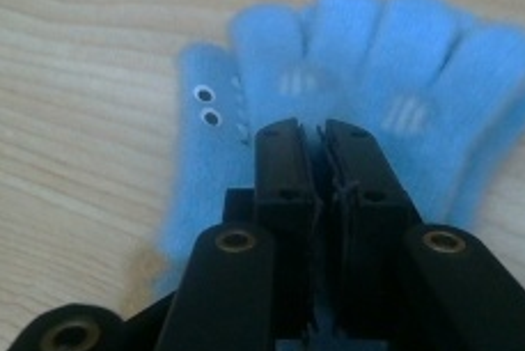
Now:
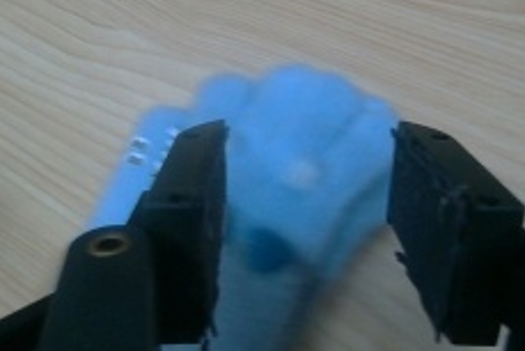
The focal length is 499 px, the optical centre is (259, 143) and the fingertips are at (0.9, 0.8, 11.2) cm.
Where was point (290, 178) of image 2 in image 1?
[397, 123]
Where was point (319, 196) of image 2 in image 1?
[435, 136]
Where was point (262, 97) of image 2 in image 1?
[324, 31]
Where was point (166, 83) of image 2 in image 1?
[181, 35]
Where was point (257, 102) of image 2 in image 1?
[320, 37]
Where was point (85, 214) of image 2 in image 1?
[133, 212]
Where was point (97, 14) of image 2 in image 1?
out of view
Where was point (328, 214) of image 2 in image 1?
[455, 155]
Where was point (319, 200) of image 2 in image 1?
[436, 141]
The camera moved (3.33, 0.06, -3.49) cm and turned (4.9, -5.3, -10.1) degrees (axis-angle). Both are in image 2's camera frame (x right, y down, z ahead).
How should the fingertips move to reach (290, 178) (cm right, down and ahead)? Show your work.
Same point in image 1: (397, 123)
Lens distortion: small
With the camera's turn undone = (397, 123) rotated by (-4.9, 5.3, 10.1) degrees = (446, 195)
Shift in x = 446 - 290 = 156 px
Pixels from centre = 446 - 259 = 187 px
Depth = (focal length * move right - pixels from centre * move ahead) / shift = (499 * 3.33 - 187 * (-3.49)) / 156 = (1661.67 - (-652.63)) / 156 = 2314.3 / 156 = 14.8 cm
Right of the camera = (x - centre x) * depth / focal length = (290 - 259) * 14.8 / 499 = 0.9 cm
Down from the camera = (y - centre y) * depth / focal length = (178 - 143) * 14.8 / 499 = 1.0 cm
From the fingertips = (right, down, depth) - fingertips = (0.9, 1.0, 14.8) - (0.9, 0.8, 11.2) = (0.0, 0.2, 3.6) cm
Between the fingers? no
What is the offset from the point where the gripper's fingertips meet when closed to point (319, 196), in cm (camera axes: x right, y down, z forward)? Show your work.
Same point in image 1: (435, 136)
Lens distortion: small
With the camera's turn undone = (435, 136) rotated by (-4.9, 5.3, 10.1) degrees = (484, 216)
Shift in x = 484 - 319 = 165 px
Pixels from centre = 484 - 259 = 225 px
Depth = (focal length * move right - pixels from centre * move ahead) / shift = (499 * 3.33 - 225 * (-3.49)) / 165 = (1661.67 - (-785.25)) / 165 = 2446.92 / 165 = 14.8 cm
Right of the camera = (x - centre x) * depth / focal length = (319 - 259) * 14.8 / 499 = 1.8 cm
Down from the camera = (y - centre y) * depth / focal length = (196 - 143) * 14.8 / 499 = 1.6 cm
From the fingertips = (right, down, depth) - fingertips = (1.8, 1.6, 14.8) - (0.9, 0.8, 11.2) = (0.9, 0.8, 3.6) cm
Between the fingers? no
